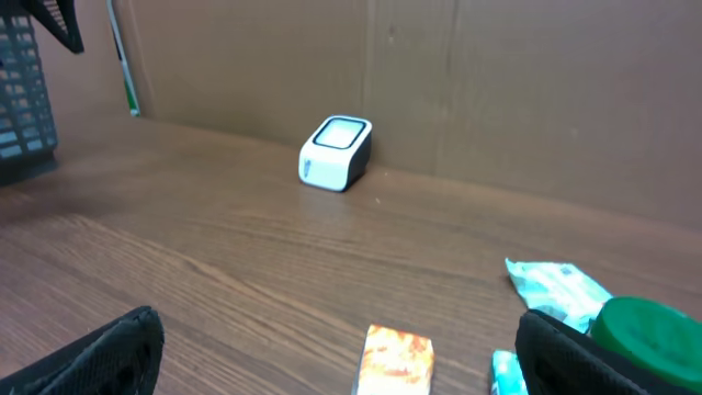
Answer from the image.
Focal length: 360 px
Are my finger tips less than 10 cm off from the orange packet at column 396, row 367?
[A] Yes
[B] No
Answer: [B] No
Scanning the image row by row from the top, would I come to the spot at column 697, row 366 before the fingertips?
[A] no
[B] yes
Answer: [A] no
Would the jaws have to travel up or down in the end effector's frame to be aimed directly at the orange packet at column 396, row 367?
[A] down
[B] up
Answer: [A] down
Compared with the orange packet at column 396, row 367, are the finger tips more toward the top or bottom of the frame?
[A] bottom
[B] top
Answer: [B] top
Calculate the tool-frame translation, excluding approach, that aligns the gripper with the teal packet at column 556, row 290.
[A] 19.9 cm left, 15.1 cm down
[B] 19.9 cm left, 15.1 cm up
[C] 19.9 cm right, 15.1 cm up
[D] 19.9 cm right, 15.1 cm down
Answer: [D] 19.9 cm right, 15.1 cm down
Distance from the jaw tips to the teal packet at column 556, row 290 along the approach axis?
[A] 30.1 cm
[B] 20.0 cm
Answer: [B] 20.0 cm
